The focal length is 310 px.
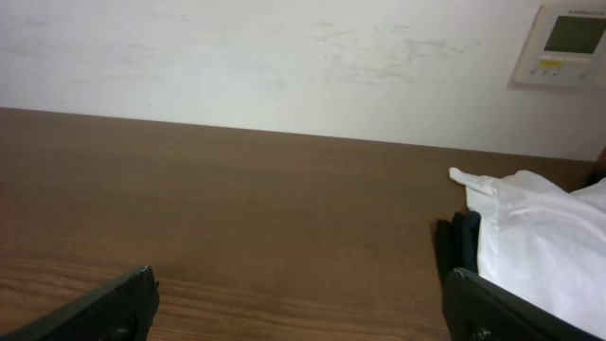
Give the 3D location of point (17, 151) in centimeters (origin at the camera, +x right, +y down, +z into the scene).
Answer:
(-46.6, -3.1, 50.1)

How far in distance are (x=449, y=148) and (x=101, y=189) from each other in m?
0.615

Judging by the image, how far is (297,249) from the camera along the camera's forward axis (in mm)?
349

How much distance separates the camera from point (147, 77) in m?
0.597

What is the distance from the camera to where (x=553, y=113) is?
575mm

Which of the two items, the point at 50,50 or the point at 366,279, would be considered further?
the point at 50,50

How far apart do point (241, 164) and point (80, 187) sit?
0.228 m

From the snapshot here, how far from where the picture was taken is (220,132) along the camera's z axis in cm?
61.8

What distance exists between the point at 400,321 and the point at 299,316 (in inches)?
3.59

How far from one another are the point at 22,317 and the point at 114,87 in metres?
0.477

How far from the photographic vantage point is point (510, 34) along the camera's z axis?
51.4 cm

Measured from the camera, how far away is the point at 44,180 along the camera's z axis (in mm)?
435

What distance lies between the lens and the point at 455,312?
0.290 ft

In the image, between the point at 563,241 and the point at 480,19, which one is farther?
the point at 480,19

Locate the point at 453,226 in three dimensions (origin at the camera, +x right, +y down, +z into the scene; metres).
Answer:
(0.186, 0.070, 0.373)

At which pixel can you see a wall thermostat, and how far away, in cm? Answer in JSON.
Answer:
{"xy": [568, 43], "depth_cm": 50.8}

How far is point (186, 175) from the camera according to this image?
1.539 feet

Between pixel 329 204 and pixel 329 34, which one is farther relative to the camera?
pixel 329 34
